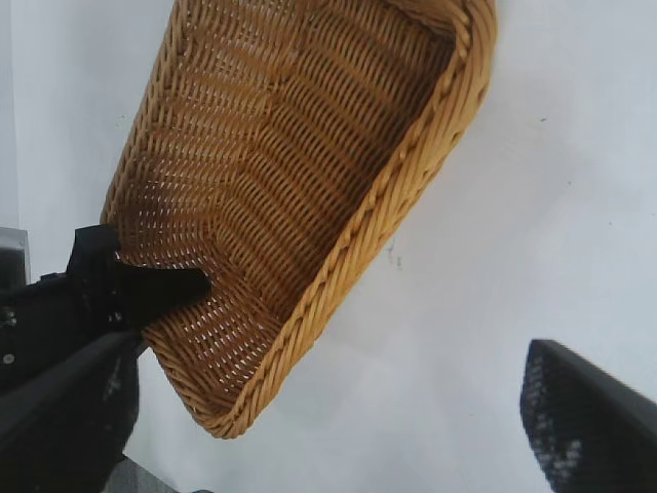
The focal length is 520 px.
Input: Please identify which of the surface at (x=448, y=221) and the surface at (x=267, y=127) is nearest the camera.
Output: surface at (x=448, y=221)
Input: Who's closer to the camera, the surface at (x=419, y=346) or the surface at (x=266, y=206)?
Output: surface at (x=419, y=346)
Input: What's the depth to the surface at (x=347, y=89)? [mm] Number only.
Output: 325
Input: What's the distance from my viewpoint to the surface at (x=183, y=85)? [mm] Number only.
Output: 332
Input: Measure the surface at (x=266, y=206) to the surface at (x=267, y=127), straight line. [mm] Number only.
Output: 56
